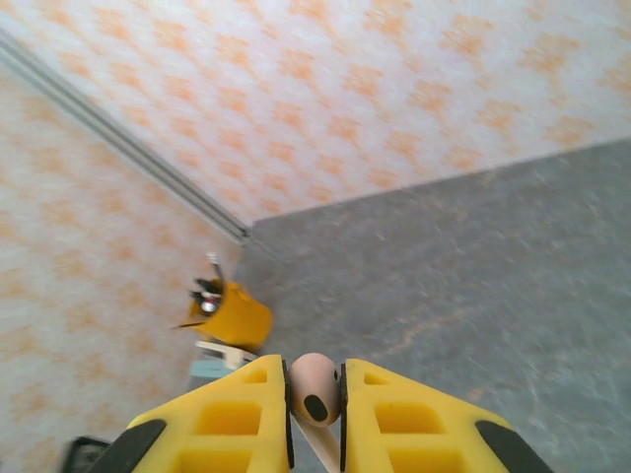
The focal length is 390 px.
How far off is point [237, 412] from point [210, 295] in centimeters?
59.2 centimetres.
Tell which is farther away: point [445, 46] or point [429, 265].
Point [429, 265].
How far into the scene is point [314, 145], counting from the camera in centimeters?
66.6 centimetres.
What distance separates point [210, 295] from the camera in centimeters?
63.5 centimetres.
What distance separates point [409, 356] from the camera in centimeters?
50.7 centimetres.
